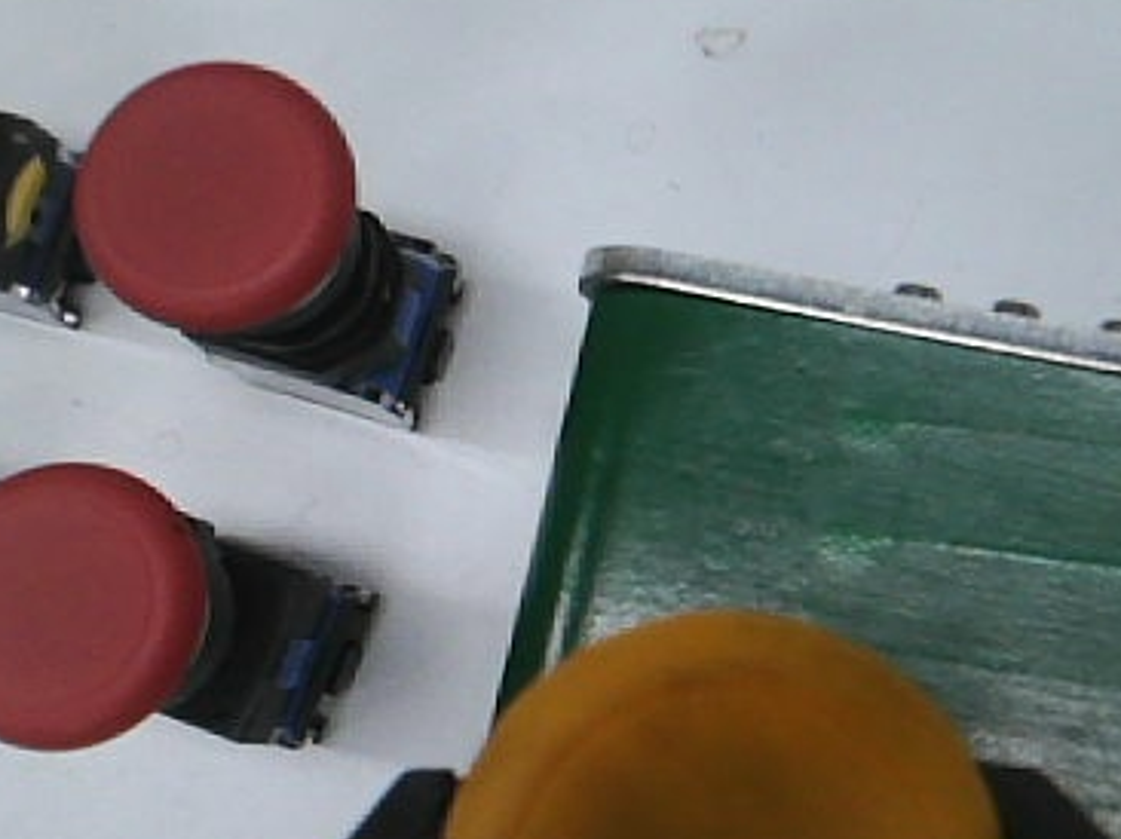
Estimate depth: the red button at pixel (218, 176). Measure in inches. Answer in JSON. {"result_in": 8.0}
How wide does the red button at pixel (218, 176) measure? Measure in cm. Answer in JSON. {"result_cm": 3.7}
